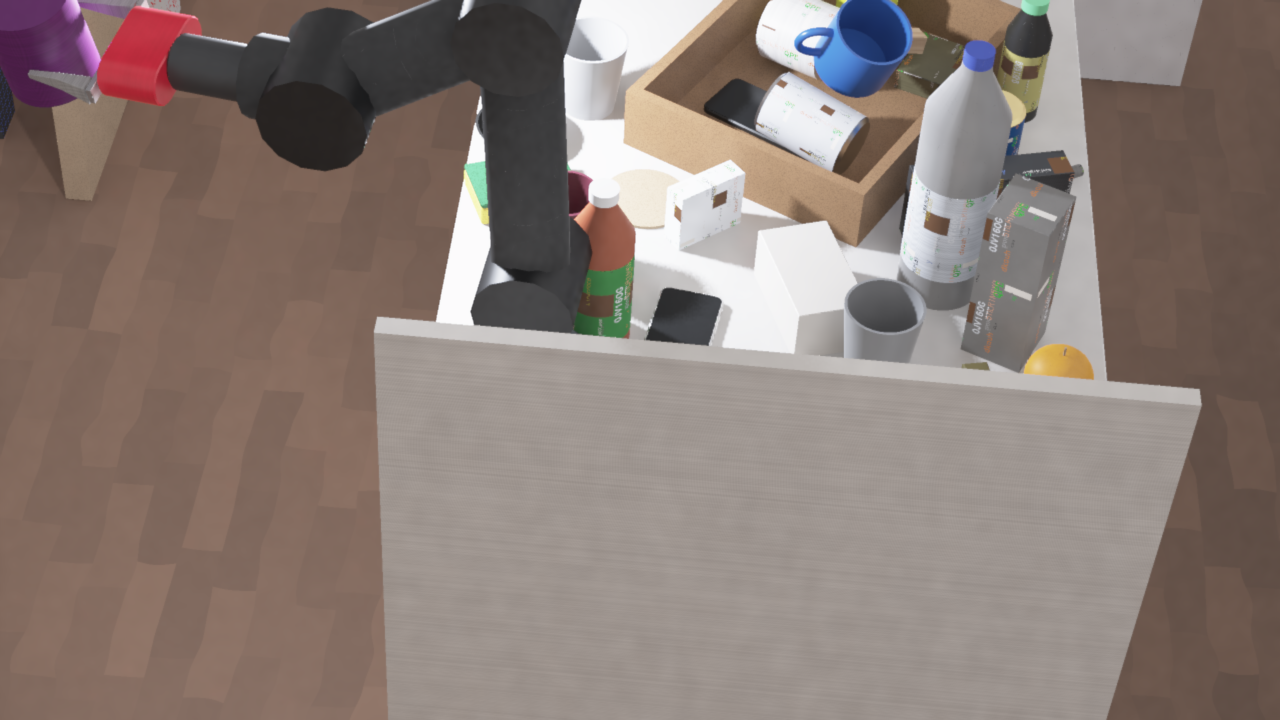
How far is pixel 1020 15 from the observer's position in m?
2.724

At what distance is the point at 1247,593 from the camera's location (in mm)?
3474

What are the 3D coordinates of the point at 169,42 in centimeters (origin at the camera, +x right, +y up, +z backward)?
(-42.4, 28.6, -219.8)

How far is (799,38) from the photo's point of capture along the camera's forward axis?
269.4cm

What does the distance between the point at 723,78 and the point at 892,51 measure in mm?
205

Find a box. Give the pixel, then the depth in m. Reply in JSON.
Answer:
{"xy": [704, 205], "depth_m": 2.598}

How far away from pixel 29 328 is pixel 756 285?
5.113 feet

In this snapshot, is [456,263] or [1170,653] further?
[1170,653]

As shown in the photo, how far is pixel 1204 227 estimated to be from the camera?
4.037 metres

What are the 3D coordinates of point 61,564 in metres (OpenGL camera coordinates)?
(-0.807, -0.285, -3.403)

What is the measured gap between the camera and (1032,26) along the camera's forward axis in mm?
2718

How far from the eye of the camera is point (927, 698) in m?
2.404

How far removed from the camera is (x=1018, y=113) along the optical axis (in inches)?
103.21

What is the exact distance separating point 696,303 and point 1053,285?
36.9 centimetres

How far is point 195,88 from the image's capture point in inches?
86.33

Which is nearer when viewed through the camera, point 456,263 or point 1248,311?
point 456,263

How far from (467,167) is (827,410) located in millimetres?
679

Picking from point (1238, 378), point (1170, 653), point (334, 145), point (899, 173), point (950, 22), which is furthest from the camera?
point (1238, 378)
